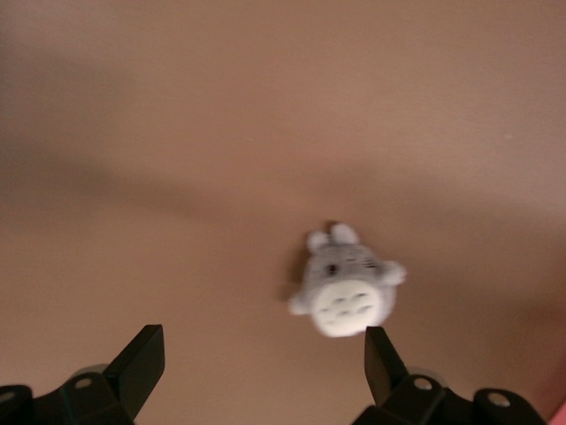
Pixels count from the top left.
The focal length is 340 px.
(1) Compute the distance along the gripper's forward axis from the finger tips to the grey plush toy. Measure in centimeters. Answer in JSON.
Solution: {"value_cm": 14.8}
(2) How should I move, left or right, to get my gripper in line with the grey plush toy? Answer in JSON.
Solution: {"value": "right"}
